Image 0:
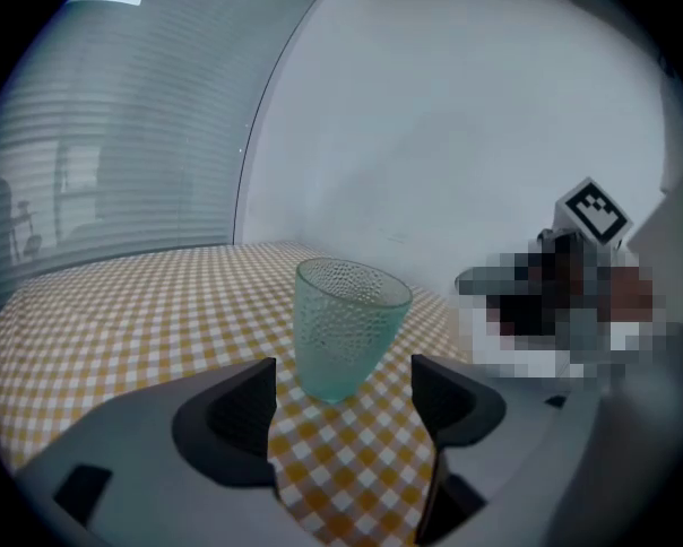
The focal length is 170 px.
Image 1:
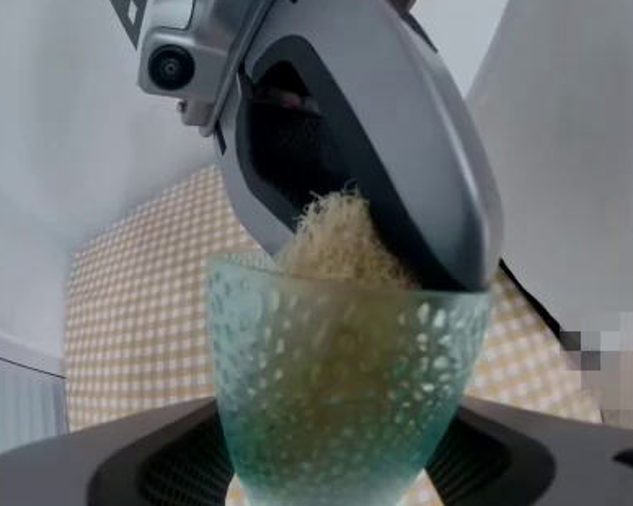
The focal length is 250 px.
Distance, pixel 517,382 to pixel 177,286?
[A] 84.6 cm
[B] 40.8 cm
B
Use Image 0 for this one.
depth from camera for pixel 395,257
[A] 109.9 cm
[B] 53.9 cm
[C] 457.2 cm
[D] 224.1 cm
B
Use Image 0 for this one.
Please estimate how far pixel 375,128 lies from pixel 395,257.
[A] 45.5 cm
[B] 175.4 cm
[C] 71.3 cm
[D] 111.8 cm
A
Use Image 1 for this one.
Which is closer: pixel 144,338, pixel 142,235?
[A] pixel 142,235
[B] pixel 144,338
B
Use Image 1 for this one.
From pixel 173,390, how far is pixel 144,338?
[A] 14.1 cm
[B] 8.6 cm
B
